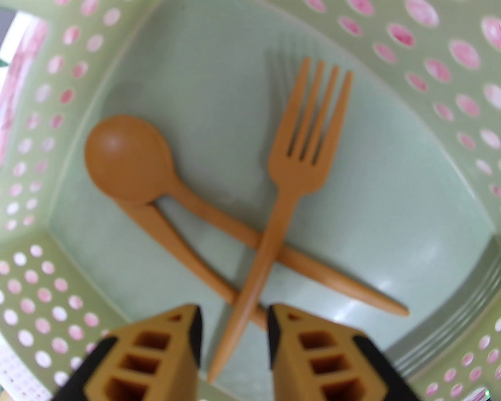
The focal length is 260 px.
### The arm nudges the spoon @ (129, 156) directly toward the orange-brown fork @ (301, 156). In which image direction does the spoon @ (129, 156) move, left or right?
right

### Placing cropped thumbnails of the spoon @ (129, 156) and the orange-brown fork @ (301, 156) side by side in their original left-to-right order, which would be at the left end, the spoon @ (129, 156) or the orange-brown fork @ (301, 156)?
the spoon

